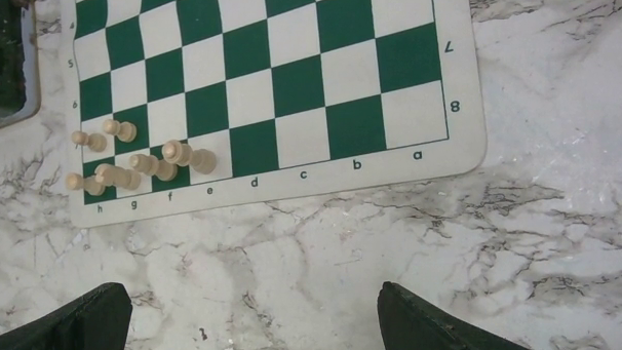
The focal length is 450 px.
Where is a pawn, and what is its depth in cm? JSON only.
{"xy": [93, 141], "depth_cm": 37.2}
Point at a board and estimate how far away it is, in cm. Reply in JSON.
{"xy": [308, 79], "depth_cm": 30.5}
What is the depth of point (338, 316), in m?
0.293
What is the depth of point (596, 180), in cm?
23.6
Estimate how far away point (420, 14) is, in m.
0.275
